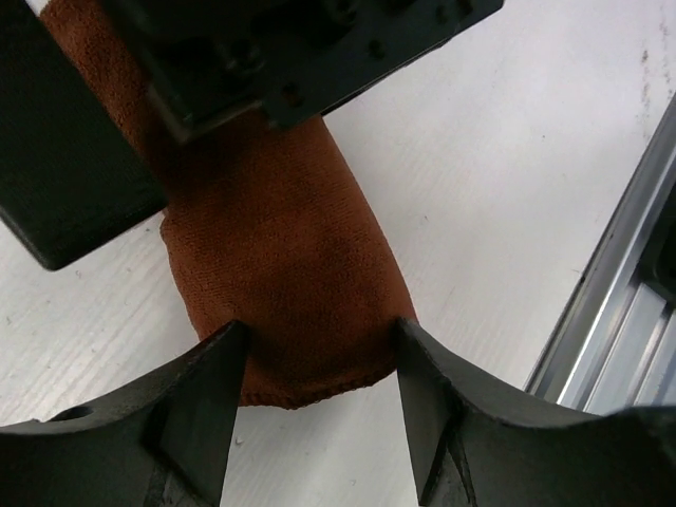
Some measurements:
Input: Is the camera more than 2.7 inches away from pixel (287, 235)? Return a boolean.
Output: true
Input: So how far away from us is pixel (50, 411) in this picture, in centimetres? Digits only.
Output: 16.2
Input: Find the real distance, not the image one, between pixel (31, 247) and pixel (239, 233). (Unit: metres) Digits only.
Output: 0.066
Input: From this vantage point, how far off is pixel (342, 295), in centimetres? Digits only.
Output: 13.5
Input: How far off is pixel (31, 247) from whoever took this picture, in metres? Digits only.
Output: 0.064
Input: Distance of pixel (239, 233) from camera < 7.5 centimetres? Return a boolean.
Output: false
